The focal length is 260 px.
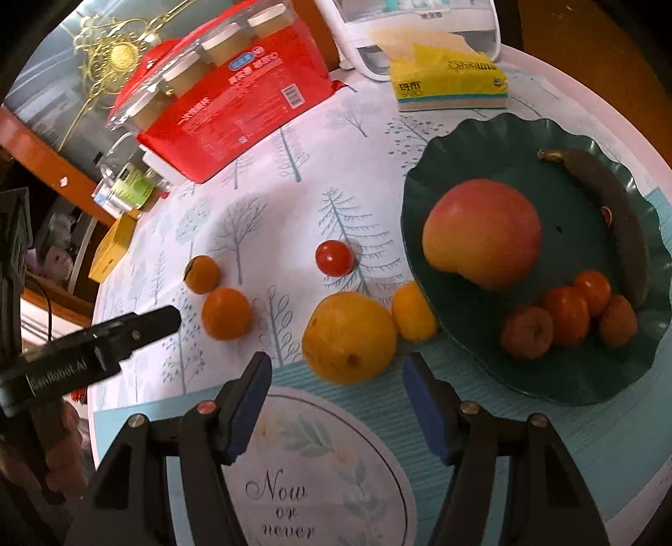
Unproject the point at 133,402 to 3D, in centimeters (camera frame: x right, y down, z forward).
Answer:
(-28.4, 15.9, 24.9)

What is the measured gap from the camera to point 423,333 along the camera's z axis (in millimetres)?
137

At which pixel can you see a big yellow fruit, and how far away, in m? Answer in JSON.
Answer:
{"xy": [348, 338], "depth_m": 0.125}

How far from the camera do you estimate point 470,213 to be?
0.343ft

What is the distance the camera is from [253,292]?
0.22 m

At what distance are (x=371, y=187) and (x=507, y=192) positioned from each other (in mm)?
136

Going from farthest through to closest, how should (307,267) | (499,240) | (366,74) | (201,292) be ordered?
(366,74)
(201,292)
(307,267)
(499,240)

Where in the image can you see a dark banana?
(618, 201)

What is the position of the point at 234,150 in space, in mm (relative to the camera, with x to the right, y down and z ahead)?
(-157, -214, 332)

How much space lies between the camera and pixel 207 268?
23.0cm

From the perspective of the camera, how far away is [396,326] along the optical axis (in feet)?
0.46

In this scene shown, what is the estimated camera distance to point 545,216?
0.14 m

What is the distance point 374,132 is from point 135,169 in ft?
1.65

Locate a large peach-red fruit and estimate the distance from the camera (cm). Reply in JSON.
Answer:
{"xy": [482, 233], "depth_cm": 10.1}

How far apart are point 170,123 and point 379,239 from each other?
31.9 centimetres

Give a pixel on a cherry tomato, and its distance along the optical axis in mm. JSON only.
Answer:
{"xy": [334, 257], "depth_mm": 178}

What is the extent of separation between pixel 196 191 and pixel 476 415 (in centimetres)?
45.9

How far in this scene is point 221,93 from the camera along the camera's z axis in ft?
0.79

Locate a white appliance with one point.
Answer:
(399,19)

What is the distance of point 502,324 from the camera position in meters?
0.13

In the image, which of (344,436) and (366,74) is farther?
(366,74)

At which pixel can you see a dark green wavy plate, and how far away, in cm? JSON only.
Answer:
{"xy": [454, 139], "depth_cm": 17.4}

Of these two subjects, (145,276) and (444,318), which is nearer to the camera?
(444,318)
